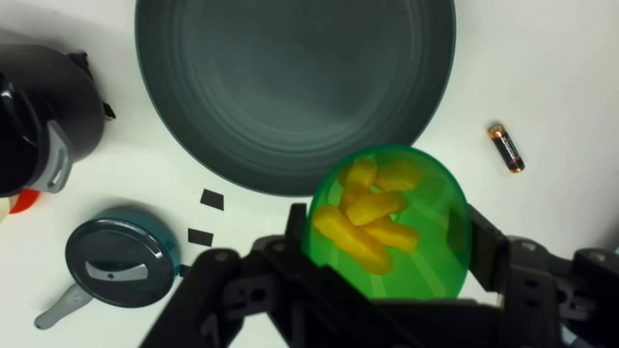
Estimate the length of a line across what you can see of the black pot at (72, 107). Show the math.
Physical size ≈ 12.1 cm
Edge pixels: (53, 50), (53, 193)
Size in pixels = 193 − 50 = 143 px
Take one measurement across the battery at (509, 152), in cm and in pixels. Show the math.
Physical size ≈ 5.3 cm
Edge pixels: (492, 123), (520, 171)
Size in pixels = √((520 − 492)² + (171 − 123)²) = 56 px
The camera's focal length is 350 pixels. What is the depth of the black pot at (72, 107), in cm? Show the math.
Distance from the camera = focal length × physical size / size in pixels = 350 × 12.1 / 143 = 29.6 cm
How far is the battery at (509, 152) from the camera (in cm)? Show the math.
Distance from the camera = focal length × physical size / size in pixels = 350 × 5.3 / 56 = 33.1 cm
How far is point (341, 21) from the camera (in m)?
0.29
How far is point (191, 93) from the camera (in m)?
0.31
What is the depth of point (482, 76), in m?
0.31
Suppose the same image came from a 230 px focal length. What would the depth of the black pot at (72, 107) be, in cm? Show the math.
Distance from the camera = focal length × physical size / size in pixels = 230 × 12.1 / 143 = 19.5 cm
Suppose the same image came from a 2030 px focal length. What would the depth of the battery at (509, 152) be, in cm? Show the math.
Distance from the camera = focal length × physical size / size in pixels = 2030 × 5.3 / 56 = 192.1 cm
